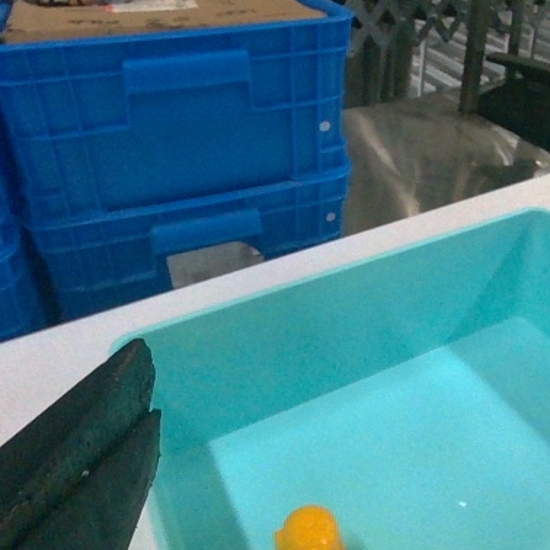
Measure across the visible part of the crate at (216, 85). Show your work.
Physical span: about 29.9 cm
Edge pixels: (3, 117), (344, 66)
Apparent span = sqrt((344 - 3)^2 + (117 - 66)^2) = 345 px
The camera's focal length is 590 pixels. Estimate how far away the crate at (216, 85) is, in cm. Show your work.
Depth = focal length * physical span / apparent span = 590 * 29.9 / 345 = 51.1 cm
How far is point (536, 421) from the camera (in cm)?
39.6
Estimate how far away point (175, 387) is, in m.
0.350
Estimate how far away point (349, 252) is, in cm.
57.2
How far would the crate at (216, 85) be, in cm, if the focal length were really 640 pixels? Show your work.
Depth = focal length * physical span / apparent span = 640 * 29.9 / 345 = 55.5 cm
